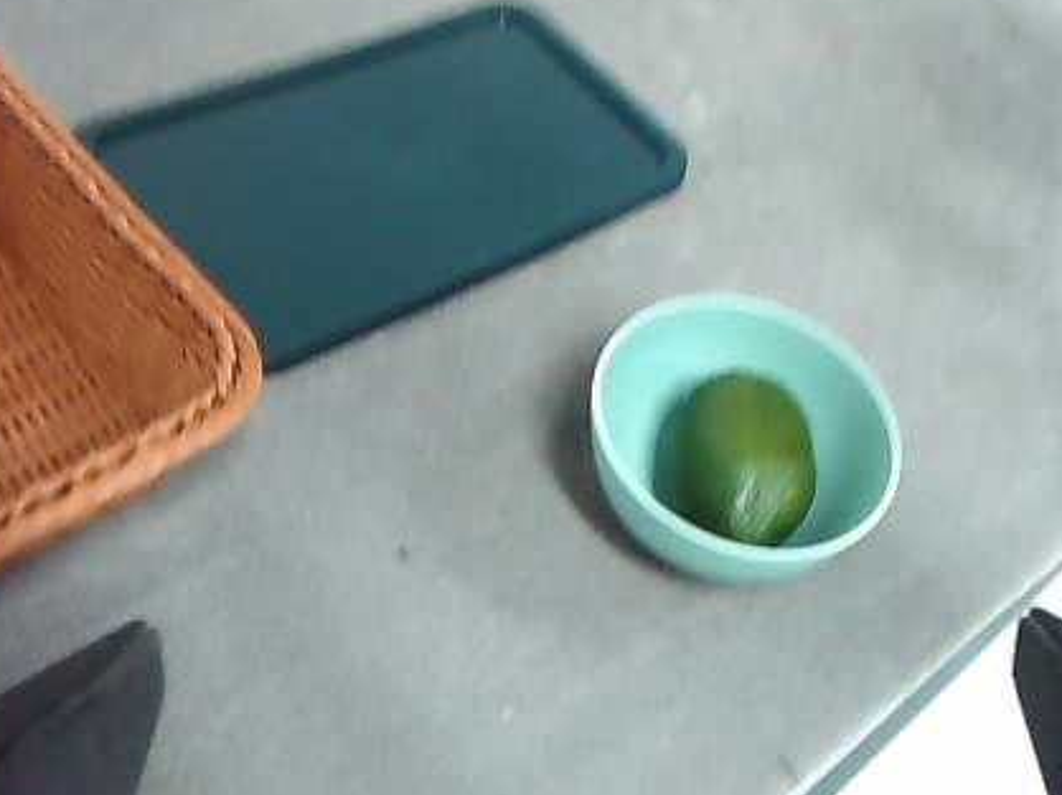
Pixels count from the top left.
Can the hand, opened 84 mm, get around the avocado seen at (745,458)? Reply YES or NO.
YES

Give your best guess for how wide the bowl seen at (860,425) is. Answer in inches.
4.8 in

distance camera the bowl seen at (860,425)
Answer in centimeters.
46.1 cm

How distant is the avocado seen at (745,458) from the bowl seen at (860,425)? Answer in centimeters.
5.6 cm

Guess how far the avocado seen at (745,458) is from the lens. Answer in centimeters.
43.6 cm

